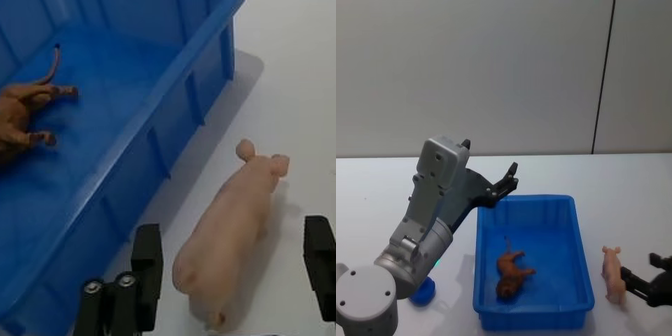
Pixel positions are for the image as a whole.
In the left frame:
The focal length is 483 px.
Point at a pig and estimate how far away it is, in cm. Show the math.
Location: (227, 231)
Endpoints: (193, 306), (262, 154)
Span in the image = √((262 − 193)² + (306 − 154)²) = 167 px
Physical span ≈ 8.4 cm
Depth = focal length × physical span ÷ span in the image = 483 × 8.4 ÷ 167 = 24.3 cm
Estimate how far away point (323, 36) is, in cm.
38.4
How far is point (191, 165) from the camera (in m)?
0.311
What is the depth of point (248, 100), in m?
0.345
